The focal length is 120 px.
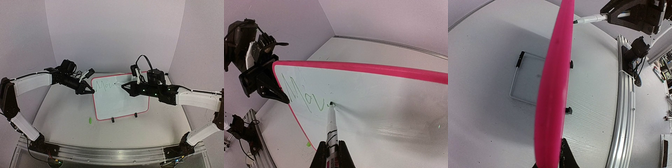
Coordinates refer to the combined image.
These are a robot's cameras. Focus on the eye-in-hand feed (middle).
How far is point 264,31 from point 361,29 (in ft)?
1.73

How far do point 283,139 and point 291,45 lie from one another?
50.8cm

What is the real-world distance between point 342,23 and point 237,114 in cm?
84.8

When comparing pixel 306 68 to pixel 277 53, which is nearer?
pixel 306 68

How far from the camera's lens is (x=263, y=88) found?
219 millimetres

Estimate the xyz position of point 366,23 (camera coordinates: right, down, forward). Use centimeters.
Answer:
(16.5, -31.8, 57.8)

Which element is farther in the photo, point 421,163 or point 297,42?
point 297,42

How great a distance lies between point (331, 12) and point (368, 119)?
2.433ft

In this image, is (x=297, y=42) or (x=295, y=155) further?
(x=297, y=42)

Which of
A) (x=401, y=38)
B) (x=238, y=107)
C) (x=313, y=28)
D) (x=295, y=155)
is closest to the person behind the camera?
(x=295, y=155)

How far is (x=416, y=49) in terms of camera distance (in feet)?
1.46

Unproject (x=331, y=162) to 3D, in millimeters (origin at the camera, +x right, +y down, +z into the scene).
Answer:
(-3, 52, 70)

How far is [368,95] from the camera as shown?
10.1 centimetres

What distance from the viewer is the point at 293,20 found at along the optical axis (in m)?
0.60

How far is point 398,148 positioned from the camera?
11.2 cm

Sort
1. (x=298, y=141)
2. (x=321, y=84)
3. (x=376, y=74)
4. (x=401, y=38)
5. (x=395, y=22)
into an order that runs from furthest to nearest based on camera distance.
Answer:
(x=401, y=38), (x=395, y=22), (x=298, y=141), (x=321, y=84), (x=376, y=74)

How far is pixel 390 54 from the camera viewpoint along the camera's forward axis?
482 mm

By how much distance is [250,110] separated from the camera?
1.943ft

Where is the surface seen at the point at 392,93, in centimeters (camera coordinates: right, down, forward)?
(4.3, 0.7, 8.5)

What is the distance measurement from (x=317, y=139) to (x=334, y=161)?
191mm

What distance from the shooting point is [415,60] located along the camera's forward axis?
0.41m

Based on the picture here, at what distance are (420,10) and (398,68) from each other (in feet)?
1.54

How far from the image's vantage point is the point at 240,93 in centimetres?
53.0
